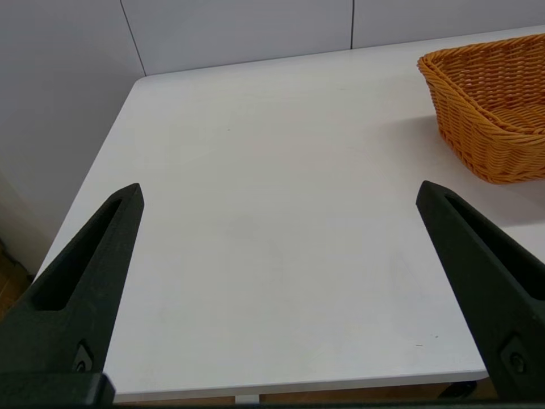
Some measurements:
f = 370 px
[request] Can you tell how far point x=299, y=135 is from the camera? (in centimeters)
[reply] Estimated at 50 cm.
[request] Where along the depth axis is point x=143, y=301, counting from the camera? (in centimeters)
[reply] Roughly 33 cm from the viewpoint.
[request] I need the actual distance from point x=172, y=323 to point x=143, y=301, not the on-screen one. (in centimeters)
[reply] It's about 4 cm.
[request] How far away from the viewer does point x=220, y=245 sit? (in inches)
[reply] Roughly 15 in.
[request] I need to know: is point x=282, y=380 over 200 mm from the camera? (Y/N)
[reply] Y.
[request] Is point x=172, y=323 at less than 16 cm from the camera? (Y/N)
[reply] N.
